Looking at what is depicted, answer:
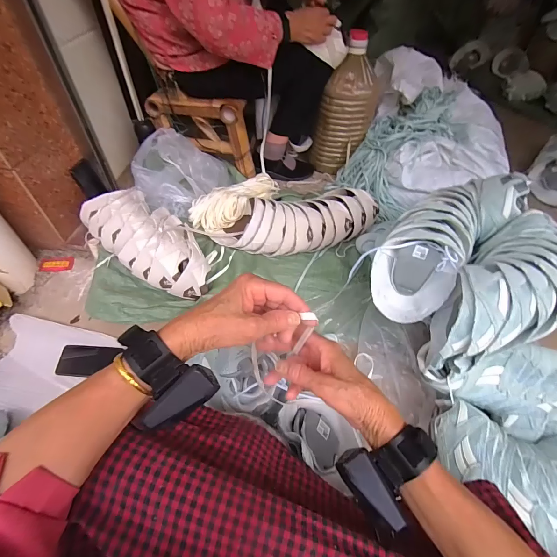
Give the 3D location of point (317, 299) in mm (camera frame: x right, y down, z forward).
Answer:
(106, 57, 822)

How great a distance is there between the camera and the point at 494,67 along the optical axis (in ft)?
6.074

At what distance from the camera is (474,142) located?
0.991 metres

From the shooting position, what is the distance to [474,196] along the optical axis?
26.22 inches

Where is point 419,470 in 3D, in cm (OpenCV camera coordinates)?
(13.0, 17.6, 28.0)

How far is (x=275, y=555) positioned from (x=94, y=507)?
165 mm

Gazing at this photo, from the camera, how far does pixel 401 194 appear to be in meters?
1.031

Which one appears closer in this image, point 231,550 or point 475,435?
point 231,550

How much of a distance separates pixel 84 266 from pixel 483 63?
2.396 metres

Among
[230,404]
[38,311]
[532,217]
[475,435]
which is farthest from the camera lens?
[38,311]

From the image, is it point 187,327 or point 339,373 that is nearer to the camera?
point 187,327

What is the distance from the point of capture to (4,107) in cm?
68.3

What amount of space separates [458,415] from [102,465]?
591mm

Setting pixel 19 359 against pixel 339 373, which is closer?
pixel 339 373

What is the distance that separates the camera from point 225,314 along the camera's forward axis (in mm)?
294

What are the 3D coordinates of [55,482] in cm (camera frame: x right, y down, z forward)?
(-17.3, 15.9, 23.8)

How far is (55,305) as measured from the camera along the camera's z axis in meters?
0.862

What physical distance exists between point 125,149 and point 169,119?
0.930 feet

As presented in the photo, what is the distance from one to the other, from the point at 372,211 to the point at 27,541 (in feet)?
2.901

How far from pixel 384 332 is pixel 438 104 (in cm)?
80.8

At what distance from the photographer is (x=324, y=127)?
104.7 cm

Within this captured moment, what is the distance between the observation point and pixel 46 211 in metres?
0.829

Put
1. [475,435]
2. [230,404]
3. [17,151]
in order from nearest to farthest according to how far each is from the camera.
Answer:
[230,404] → [475,435] → [17,151]
